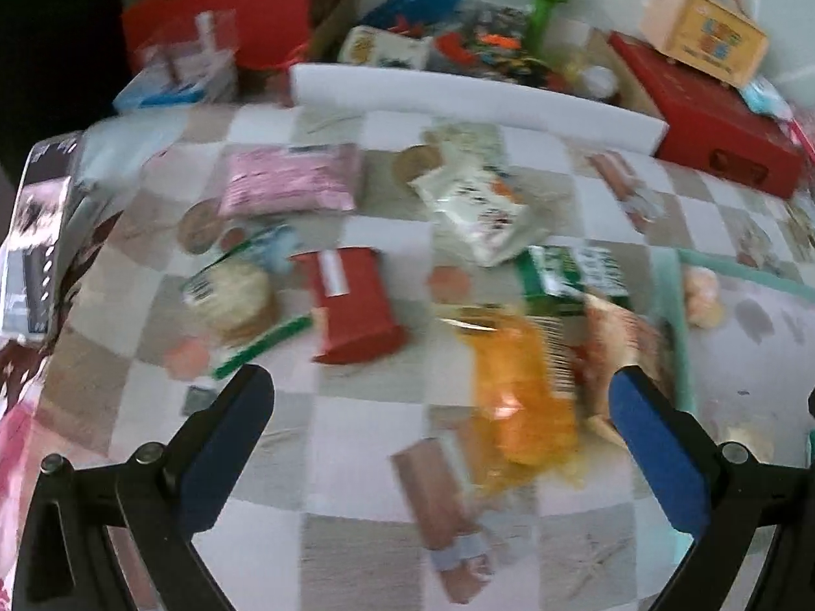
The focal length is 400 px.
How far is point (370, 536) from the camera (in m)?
0.163
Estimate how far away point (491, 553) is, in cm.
16.4
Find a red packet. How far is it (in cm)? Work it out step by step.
Pixel: (353, 305)
Edges: (340, 248), (363, 362)
Span in the image = sqrt((363 - 340)^2 + (362 - 248)^2) = 116 px
True span: about 6.8 cm
Distance from the camera = focal length * true span / span in the image = 400 * 6.8 / 116 = 23.4 cm
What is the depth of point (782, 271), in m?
0.322
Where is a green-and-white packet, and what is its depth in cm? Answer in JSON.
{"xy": [573, 269], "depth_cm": 25.2}
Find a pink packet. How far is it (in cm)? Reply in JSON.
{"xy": [288, 182], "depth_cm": 25.3}
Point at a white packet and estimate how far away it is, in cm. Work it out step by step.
Pixel: (479, 205)
Edges: (445, 232), (509, 185)
Span in the image = sqrt((509 - 445)^2 + (232 - 185)^2) = 79 px
True span: about 6.0 cm
Distance from the camera = focal length * true span / span in the image = 400 * 6.0 / 79 = 30.4 cm
